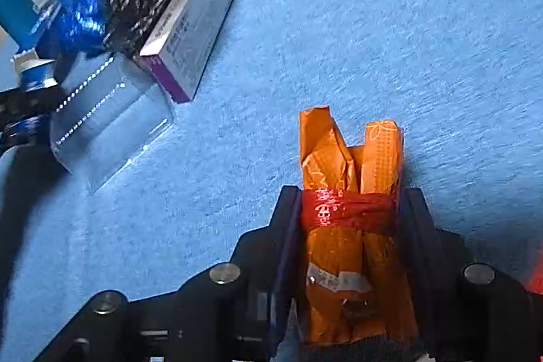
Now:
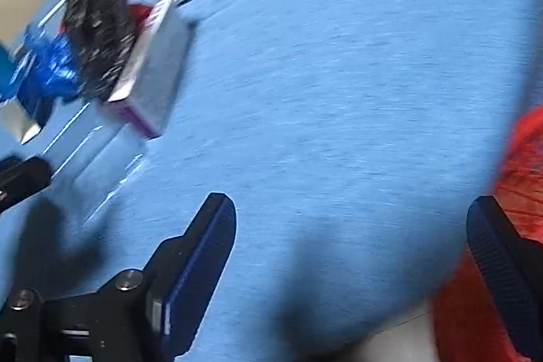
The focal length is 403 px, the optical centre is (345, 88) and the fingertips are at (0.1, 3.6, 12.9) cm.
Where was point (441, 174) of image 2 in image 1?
[523, 171]
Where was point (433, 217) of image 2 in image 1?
[513, 219]
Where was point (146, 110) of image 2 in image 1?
[179, 70]
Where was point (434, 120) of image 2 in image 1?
[514, 108]
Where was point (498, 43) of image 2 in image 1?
out of view
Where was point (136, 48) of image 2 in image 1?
[174, 1]
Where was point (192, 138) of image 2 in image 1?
[229, 106]
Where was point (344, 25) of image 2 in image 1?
out of view
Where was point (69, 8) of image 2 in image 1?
out of view
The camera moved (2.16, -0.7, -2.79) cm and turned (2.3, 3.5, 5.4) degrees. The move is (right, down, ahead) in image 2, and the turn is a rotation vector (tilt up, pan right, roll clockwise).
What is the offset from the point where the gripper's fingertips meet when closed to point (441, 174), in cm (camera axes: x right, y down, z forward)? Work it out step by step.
Match in image 1: (523, 171)
Lens distortion: too large to triangulate
Depth: about 18.0 cm
Right of the camera: about 4.5 cm
Down from the camera: about 4.0 cm
From the fingertips = (right, down, depth) - fingertips = (4.5, 4.0, 18.0) - (0.1, 3.6, 12.9) = (4.4, 0.4, 5.1) cm
If I closed now, would that point be between the fingertips? no
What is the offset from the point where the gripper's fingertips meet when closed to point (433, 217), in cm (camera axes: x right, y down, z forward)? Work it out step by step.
Match in image 1: (513, 219)
Lens distortion: too large to triangulate
Depth: about 16.9 cm
Right of the camera: about 3.9 cm
Down from the camera: about 5.7 cm
From the fingertips = (right, down, depth) - fingertips = (3.9, 5.7, 16.9) - (0.1, 3.6, 12.9) = (3.8, 2.1, 4.0) cm
If I closed now, would that point be between the fingertips? no
